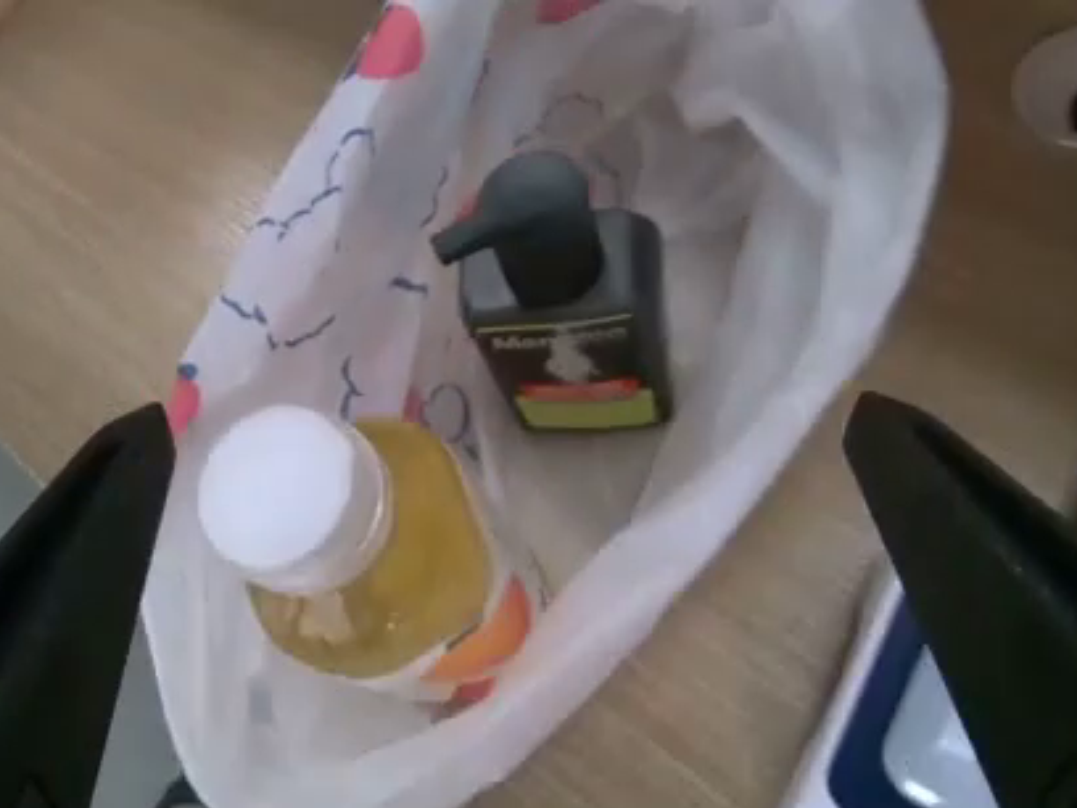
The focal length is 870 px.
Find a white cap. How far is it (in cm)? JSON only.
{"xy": [291, 503], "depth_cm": 19.2}
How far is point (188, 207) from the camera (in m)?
0.417
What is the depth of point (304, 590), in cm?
20.2
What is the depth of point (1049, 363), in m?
0.286
